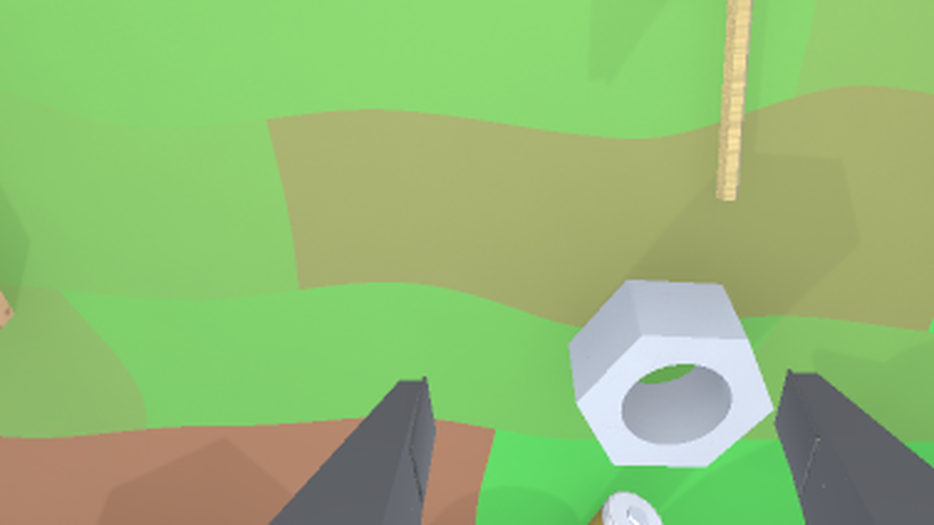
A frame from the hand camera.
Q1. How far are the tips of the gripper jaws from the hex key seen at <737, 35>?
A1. 6.9 cm.

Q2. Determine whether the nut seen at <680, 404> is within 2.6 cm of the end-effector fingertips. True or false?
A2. False.

